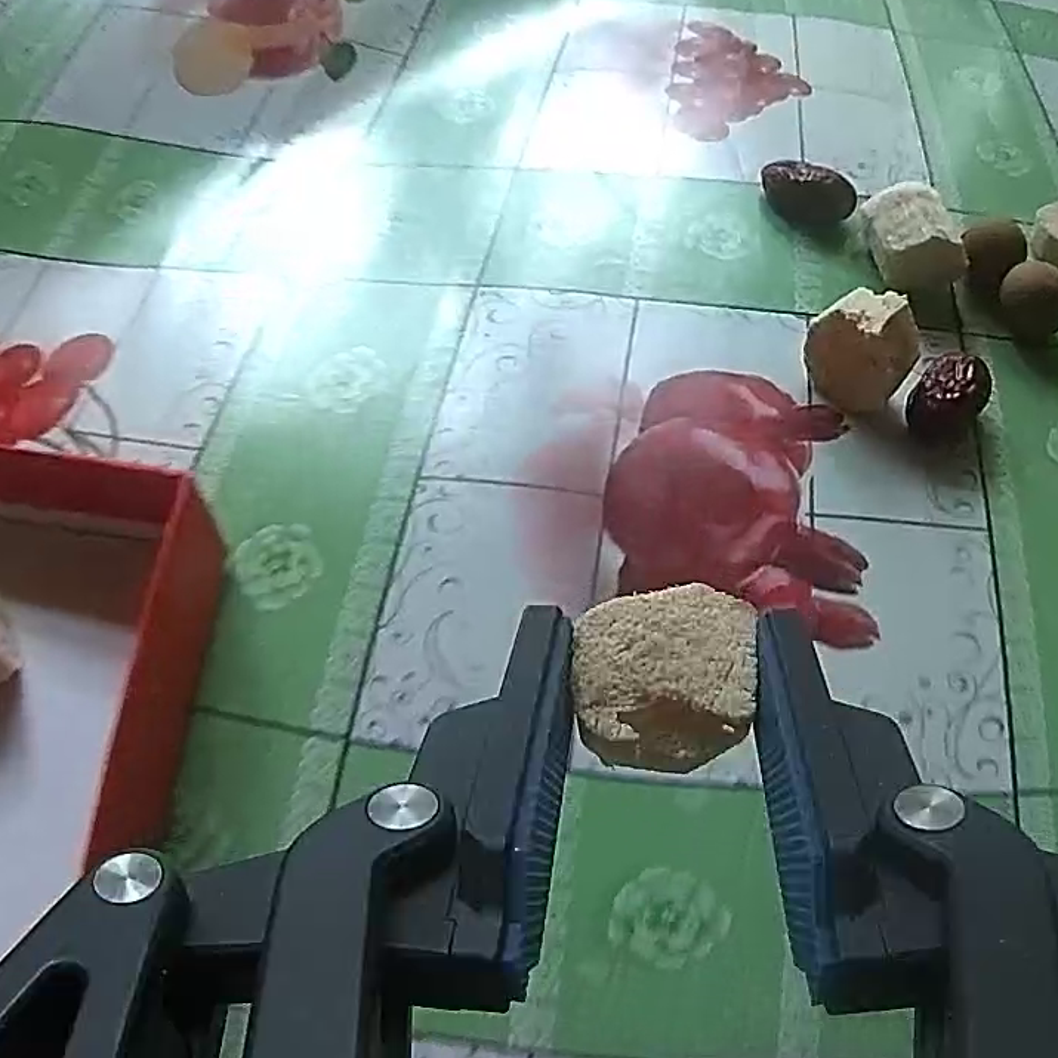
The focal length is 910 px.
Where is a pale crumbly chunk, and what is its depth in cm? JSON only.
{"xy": [665, 676], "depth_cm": 11.1}
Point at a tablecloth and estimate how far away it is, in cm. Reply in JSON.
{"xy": [372, 284], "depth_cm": 26.0}
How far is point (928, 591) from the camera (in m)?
0.206
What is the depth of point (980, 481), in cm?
22.7
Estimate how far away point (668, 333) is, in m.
0.253
